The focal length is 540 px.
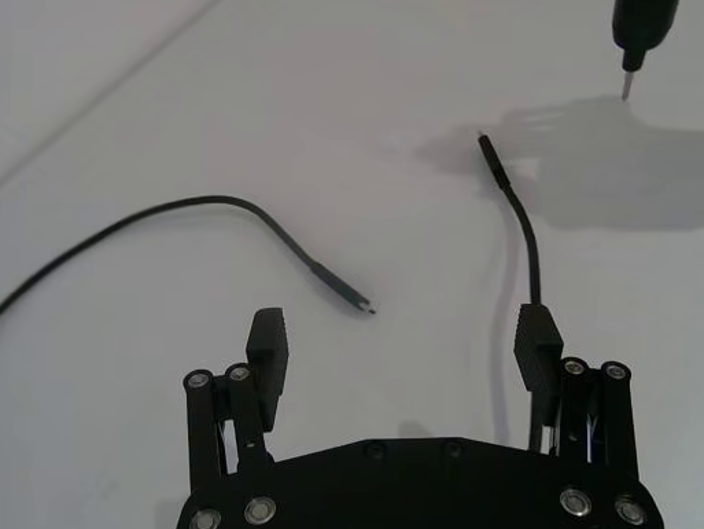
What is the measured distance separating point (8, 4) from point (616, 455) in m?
0.449

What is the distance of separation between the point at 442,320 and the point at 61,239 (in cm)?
24.1

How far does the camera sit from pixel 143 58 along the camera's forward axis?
475 millimetres

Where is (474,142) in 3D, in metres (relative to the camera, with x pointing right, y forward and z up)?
(0.080, 0.351, 0.080)

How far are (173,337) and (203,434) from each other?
164 millimetres

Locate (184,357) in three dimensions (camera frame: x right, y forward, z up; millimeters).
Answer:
(-84, 277, -47)

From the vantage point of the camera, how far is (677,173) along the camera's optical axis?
0.292 metres

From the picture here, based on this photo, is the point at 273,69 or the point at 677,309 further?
the point at 273,69

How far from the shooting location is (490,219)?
309mm

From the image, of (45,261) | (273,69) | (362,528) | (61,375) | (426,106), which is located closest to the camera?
(362,528)

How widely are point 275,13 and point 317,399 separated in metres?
0.374

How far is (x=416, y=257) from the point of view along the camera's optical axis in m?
0.298

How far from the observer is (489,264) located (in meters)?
0.290

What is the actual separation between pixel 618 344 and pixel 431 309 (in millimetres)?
90

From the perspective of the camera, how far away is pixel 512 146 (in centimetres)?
33.7

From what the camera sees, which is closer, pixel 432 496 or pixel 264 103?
pixel 432 496

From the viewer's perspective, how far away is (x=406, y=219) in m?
0.316

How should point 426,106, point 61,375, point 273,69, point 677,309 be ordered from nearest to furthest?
1. point 677,309
2. point 61,375
3. point 426,106
4. point 273,69

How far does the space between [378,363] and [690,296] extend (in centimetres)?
15.1

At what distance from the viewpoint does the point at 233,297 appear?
0.972ft

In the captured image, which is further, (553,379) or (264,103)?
(264,103)

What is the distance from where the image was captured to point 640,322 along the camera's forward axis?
9.47 inches

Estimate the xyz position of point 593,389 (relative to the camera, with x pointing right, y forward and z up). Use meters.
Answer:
(0.064, 0.139, -0.033)
